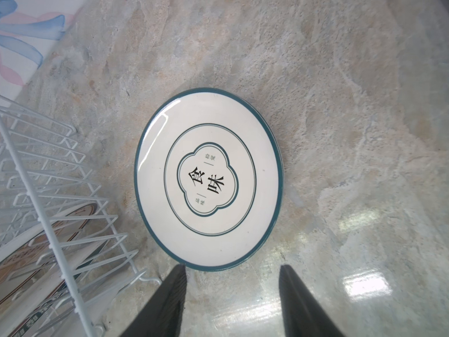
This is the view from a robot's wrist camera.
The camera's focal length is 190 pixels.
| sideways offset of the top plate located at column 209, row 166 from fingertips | 23mm to the left |
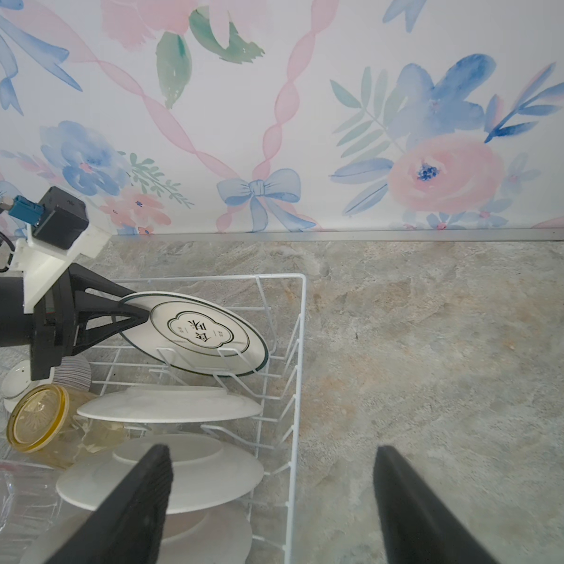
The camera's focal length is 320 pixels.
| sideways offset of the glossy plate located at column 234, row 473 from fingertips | 28mm to the left |
